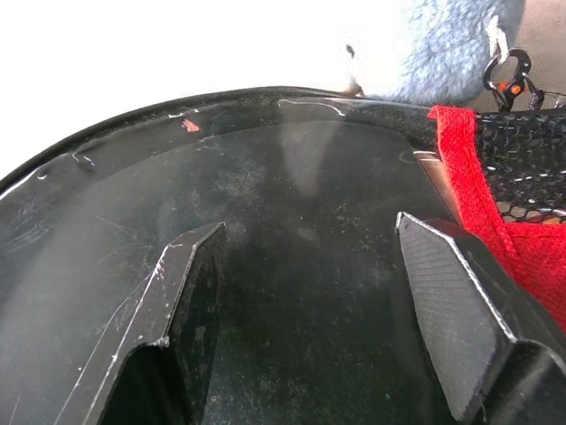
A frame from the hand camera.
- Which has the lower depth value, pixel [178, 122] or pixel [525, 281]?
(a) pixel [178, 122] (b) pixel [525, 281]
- b
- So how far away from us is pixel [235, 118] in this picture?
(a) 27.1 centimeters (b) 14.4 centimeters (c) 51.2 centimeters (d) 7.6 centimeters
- b
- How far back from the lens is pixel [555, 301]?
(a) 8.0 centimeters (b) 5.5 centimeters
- a
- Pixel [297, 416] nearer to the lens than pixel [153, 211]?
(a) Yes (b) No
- a
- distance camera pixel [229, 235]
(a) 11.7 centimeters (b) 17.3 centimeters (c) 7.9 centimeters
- a
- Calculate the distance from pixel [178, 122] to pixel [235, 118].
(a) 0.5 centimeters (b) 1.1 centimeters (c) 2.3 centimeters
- c
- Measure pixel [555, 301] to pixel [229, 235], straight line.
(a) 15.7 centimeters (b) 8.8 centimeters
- b
